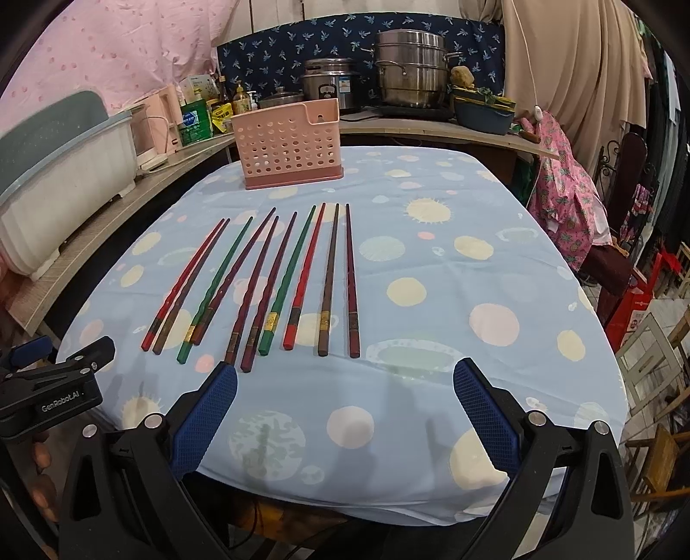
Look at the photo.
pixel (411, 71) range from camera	66.7 cm
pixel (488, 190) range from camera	38.9 cm
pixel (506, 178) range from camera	80.3 cm
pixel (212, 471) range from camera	13.1 cm
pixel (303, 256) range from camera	28.6 cm
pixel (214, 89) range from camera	96.6 cm
